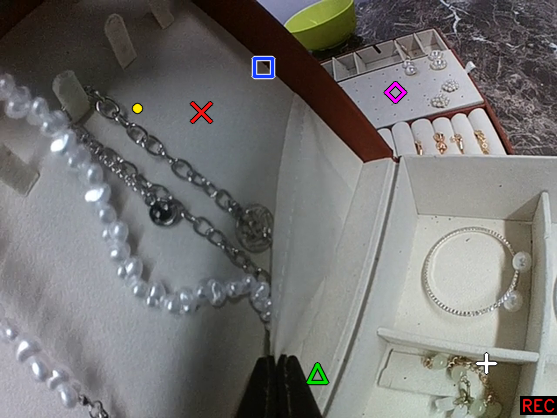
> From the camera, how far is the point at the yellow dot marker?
About 81 mm.
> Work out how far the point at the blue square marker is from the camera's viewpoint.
About 119 mm.
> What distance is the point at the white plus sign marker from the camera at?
About 113 mm.
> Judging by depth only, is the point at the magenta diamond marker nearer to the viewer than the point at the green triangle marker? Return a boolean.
False
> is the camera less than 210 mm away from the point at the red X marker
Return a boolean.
True
